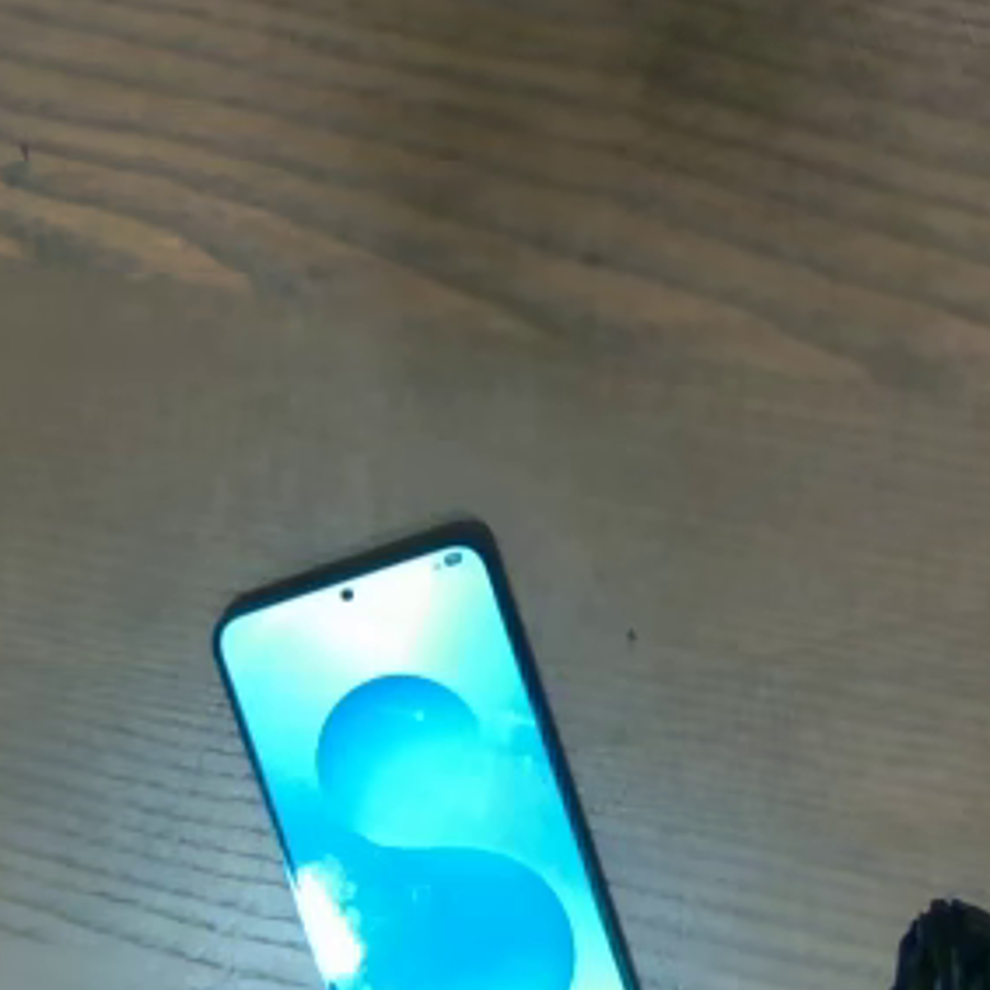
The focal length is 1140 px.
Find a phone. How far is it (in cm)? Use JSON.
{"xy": [397, 729], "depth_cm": 29.0}
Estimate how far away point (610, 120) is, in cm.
29.1
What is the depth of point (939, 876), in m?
0.295
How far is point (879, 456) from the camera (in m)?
0.292
